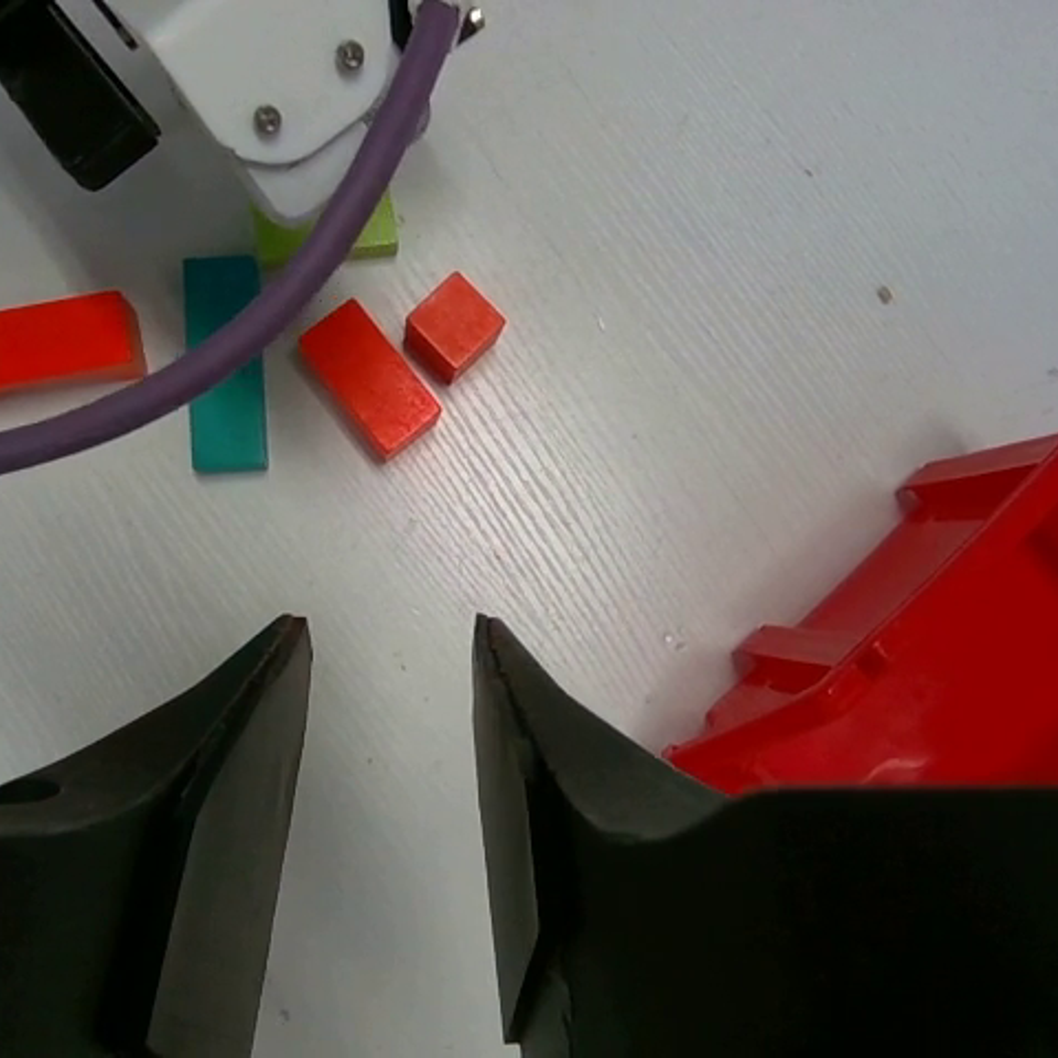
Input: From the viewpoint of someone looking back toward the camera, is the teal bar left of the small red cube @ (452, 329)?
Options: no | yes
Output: no
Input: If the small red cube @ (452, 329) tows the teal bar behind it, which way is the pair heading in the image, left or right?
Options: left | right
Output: right
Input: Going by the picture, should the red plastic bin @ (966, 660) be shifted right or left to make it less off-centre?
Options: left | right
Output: left
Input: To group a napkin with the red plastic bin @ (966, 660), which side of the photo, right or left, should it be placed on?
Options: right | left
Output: right
